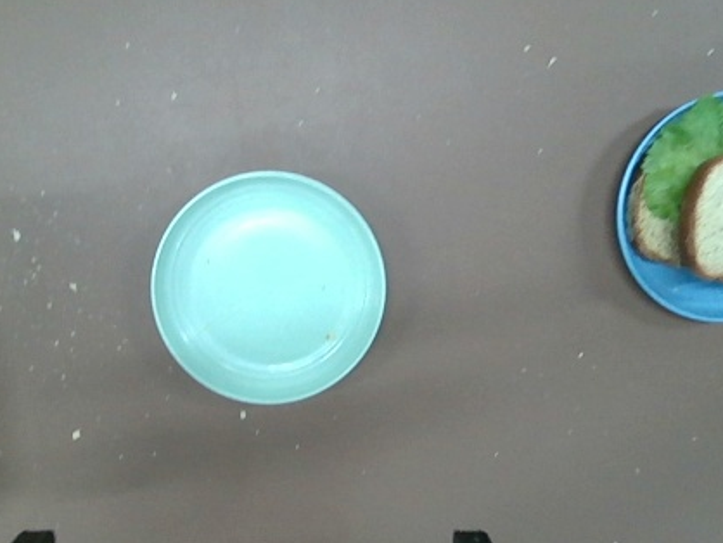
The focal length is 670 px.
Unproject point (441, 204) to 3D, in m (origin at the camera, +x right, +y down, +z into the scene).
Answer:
(0.069, -0.058, 0.599)

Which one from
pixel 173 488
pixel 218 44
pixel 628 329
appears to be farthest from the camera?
pixel 628 329

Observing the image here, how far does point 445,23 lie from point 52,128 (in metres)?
0.34

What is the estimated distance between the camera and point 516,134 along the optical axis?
601 millimetres

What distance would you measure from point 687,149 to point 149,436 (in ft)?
1.74

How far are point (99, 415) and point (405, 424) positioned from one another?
0.911 ft

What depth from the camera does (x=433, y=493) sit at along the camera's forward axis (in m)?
0.63

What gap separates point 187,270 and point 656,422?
1.494ft

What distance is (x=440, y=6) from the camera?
1.903 ft

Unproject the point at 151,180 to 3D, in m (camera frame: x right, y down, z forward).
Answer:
(-0.181, -0.078, 0.564)

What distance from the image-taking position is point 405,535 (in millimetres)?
629

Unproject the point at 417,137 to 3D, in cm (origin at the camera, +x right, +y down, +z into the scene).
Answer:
(4.7, -11.5, 59.0)

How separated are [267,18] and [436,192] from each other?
20.7 cm

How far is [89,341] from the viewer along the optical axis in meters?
0.57

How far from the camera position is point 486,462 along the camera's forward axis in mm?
631

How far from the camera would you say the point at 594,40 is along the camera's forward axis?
0.60 meters

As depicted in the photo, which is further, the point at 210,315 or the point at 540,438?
the point at 540,438

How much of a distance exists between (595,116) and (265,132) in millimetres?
289

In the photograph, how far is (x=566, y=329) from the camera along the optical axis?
62.7 cm

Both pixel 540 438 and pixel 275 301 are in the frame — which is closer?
pixel 275 301

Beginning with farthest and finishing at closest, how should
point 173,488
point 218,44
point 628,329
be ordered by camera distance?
point 628,329 → point 173,488 → point 218,44

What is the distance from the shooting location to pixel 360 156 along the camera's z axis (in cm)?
58.5

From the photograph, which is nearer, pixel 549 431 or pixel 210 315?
pixel 210 315
